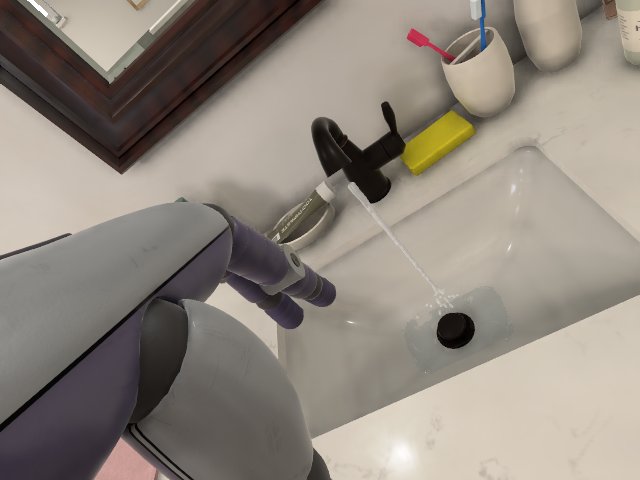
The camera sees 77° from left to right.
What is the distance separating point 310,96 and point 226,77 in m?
0.141

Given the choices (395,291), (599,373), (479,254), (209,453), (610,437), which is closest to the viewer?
(209,453)

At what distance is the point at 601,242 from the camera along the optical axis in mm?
468

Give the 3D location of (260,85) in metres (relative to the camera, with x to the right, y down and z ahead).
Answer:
(-0.094, -0.245, 0.638)

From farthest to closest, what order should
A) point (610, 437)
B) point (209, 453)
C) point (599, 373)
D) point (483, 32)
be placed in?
point (483, 32) → point (599, 373) → point (610, 437) → point (209, 453)

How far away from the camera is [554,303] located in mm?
535

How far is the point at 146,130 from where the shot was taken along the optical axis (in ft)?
2.062

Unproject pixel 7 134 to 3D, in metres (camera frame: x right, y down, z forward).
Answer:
(-0.498, -0.168, 0.642)

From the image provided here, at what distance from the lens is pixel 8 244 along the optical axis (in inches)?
30.68

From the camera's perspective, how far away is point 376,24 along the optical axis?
600mm

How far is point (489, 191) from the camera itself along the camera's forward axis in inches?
24.20

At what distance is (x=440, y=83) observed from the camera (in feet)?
2.202

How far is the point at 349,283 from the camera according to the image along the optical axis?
2.314 feet

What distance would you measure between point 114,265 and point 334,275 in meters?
0.630

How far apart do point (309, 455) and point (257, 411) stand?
2.3cm

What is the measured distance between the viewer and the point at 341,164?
49.8 cm

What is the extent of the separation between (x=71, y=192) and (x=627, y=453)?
83.6 centimetres

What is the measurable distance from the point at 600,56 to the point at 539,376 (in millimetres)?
464

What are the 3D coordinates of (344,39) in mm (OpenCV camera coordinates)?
(37, -303, 609)

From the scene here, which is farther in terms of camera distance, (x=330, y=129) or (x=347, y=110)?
(x=347, y=110)

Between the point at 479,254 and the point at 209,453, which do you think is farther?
the point at 479,254

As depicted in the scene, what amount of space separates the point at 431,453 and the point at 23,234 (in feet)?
2.633

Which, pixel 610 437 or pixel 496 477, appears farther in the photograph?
pixel 496 477
